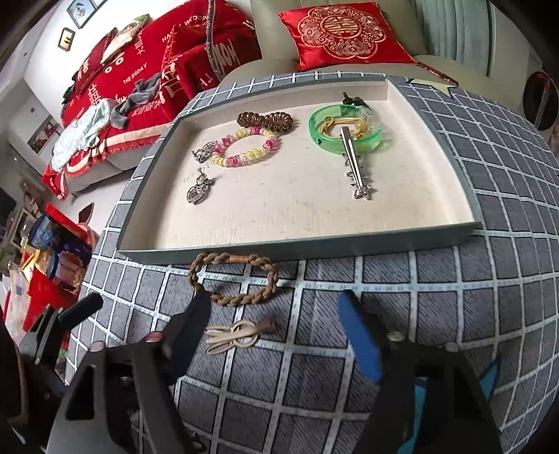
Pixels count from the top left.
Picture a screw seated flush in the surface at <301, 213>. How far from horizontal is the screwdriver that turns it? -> 88 degrees
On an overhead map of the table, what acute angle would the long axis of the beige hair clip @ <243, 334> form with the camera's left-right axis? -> 14 degrees
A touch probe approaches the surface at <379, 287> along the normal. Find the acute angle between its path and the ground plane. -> 90 degrees
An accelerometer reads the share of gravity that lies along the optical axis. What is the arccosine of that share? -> 33 degrees
